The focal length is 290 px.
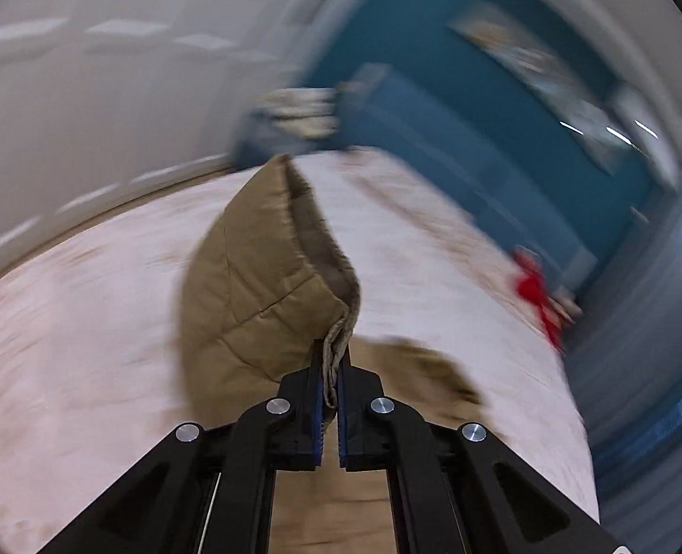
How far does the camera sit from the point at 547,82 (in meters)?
1.24

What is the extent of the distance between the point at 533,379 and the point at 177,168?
1895 millimetres

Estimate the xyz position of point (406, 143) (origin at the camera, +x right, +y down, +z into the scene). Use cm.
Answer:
(38.2, -77.4, 155.5)

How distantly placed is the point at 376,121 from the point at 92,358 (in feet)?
5.60

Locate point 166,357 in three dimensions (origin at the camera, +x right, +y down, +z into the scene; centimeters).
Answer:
(-21.7, 10.0, 31.0)

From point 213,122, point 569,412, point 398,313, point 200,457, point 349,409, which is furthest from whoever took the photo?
point 213,122

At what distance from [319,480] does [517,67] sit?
219.5 centimetres

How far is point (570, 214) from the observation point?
153.6 centimetres

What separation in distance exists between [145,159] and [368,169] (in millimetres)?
1032

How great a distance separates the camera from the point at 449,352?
0.71m

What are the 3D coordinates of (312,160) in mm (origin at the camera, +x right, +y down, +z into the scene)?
(-129, -539, 1278)

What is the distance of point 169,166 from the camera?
1193mm

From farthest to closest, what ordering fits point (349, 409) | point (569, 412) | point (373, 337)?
1. point (569, 412)
2. point (373, 337)
3. point (349, 409)

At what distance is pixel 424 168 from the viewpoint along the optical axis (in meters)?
1.59

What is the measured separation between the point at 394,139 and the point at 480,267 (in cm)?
86.4

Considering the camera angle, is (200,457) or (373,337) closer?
(200,457)

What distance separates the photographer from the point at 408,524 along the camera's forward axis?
4.2 cm

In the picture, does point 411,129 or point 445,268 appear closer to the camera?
point 445,268

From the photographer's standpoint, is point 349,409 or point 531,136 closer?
point 349,409

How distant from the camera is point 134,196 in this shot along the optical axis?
108.9 cm

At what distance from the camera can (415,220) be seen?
1350 mm

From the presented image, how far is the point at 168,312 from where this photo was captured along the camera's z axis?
354 mm

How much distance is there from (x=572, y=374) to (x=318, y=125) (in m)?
2.38
